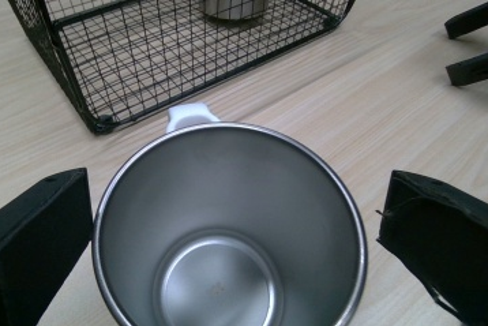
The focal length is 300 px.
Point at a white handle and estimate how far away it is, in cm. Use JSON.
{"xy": [191, 115], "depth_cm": 14.2}
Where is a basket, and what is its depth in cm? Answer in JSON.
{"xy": [90, 116], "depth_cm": 22.9}
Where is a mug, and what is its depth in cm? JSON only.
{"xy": [228, 225], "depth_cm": 12.6}
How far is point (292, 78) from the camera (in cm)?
30.1
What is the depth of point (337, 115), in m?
0.271
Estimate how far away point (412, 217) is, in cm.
7.3
